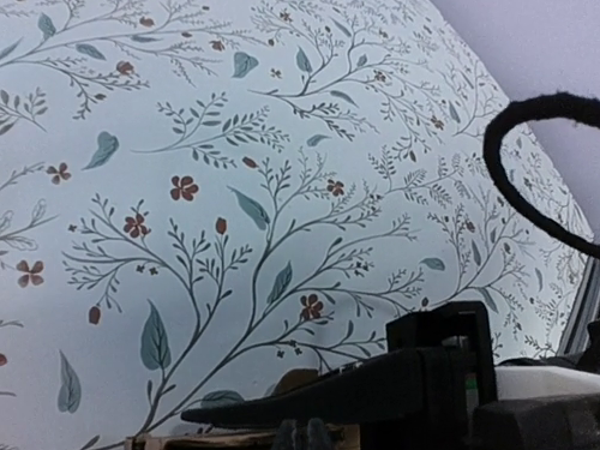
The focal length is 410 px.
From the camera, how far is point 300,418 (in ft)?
0.37

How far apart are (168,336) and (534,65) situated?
65.1cm

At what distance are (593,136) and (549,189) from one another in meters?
0.16

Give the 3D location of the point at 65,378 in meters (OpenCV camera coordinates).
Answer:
(-0.100, 0.065, 0.147)

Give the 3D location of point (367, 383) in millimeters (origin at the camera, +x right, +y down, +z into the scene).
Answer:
(20, 47, 114)

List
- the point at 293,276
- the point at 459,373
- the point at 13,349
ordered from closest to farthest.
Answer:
the point at 459,373, the point at 13,349, the point at 293,276

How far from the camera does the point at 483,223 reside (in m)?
0.35

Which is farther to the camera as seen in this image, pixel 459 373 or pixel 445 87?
pixel 445 87

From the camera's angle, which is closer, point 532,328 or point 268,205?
point 268,205

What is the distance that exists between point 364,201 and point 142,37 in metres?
0.19

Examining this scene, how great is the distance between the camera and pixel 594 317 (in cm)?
40.9

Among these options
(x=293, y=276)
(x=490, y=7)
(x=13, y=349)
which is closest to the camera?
(x=13, y=349)

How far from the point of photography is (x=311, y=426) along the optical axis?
0.282ft

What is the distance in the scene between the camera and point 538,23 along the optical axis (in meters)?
0.52

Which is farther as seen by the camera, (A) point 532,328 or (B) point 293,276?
(A) point 532,328

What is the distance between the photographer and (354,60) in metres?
0.36

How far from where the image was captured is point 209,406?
173 mm

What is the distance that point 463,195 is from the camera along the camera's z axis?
0.35m

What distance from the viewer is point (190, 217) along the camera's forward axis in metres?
0.21

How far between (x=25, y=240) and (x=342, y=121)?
0.24 metres

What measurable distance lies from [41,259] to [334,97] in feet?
0.80

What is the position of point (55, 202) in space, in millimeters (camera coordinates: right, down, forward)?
(-120, -11, 177)

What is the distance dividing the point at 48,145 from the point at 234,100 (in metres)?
0.13
